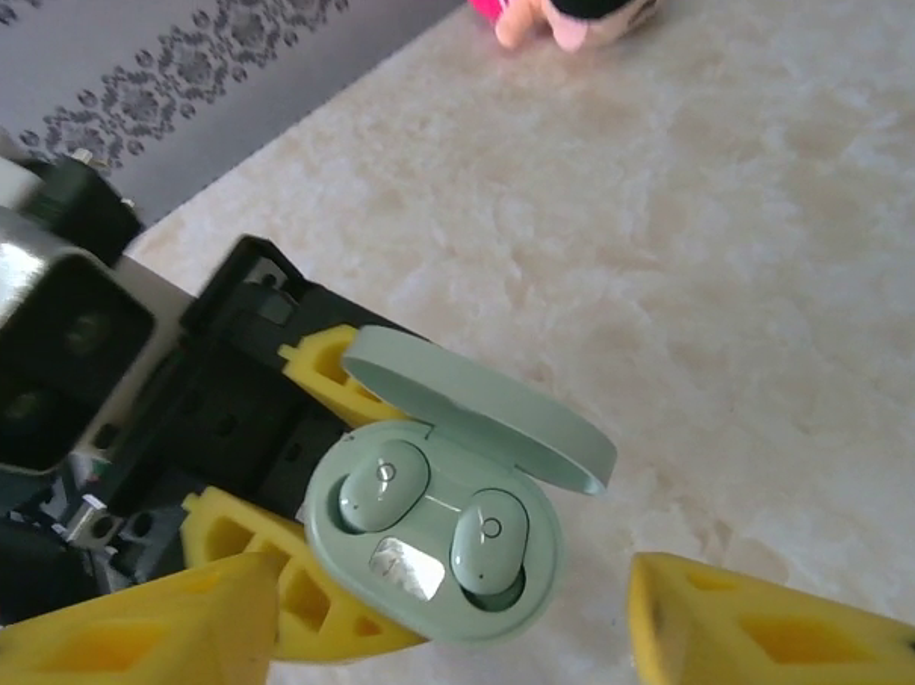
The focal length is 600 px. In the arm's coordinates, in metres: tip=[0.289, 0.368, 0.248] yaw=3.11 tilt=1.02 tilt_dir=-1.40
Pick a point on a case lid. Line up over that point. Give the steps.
Case lid: at (471, 401)
Where the gripper would land: (502, 612)
Offset right in the picture ≈ 0.004 m
Offset up in the picture ≈ 0.029 m
Picture right, in the arm's axes = (cos(yaw), sin(yaw)) = (cos(3.11), sin(3.11)) = (-1.000, 0.032)
Picture up, in the arm's axes = (-sin(yaw), cos(yaw)) = (-0.032, -1.000)
Move = offset right · picture right + offset up · picture up = 0.004 · (-1.000, 0.032) + 0.029 · (-0.032, -1.000) = (-0.005, -0.029) m
Target = tip + move = (0.289, 0.368) + (-0.005, -0.029) = (0.284, 0.339) m
Length of the move = √((-0.005)² + (-0.029)²) = 0.029 m
Already lined up (within 0.02 m)? 0.029 ≥ 0.02, so no
